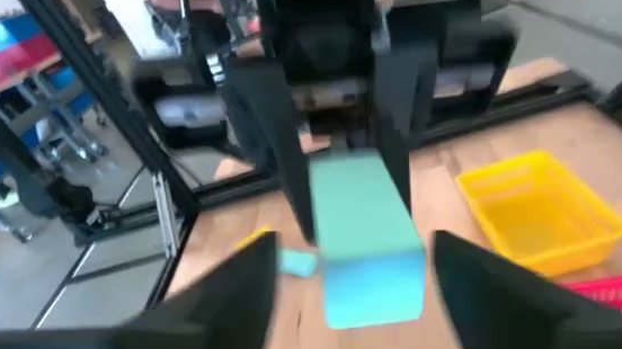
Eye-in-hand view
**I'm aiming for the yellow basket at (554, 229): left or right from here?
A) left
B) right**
B

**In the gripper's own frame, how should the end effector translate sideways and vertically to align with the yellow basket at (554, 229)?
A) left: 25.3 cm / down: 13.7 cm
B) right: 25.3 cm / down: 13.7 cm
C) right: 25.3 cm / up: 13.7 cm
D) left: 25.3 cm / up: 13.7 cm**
B

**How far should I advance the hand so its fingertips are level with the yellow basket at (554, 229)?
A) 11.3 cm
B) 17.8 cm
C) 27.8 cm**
C

